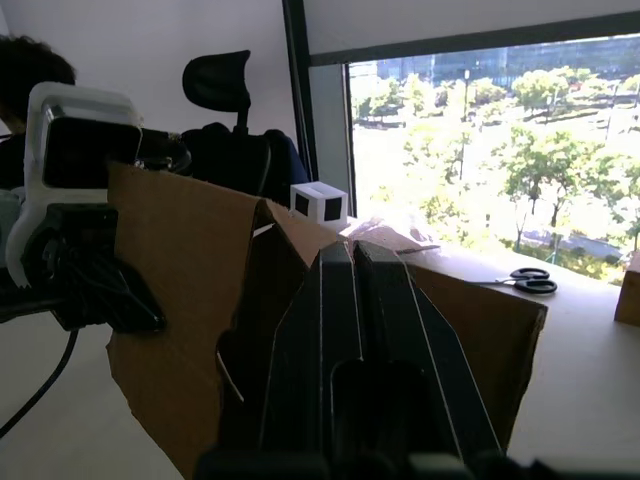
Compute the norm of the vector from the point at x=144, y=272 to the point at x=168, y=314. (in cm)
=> 2.4
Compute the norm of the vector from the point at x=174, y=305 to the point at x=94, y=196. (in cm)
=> 9.6
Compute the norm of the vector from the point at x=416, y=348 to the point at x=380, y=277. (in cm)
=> 1.7
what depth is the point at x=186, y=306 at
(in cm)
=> 15.2
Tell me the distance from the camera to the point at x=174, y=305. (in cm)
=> 15.8
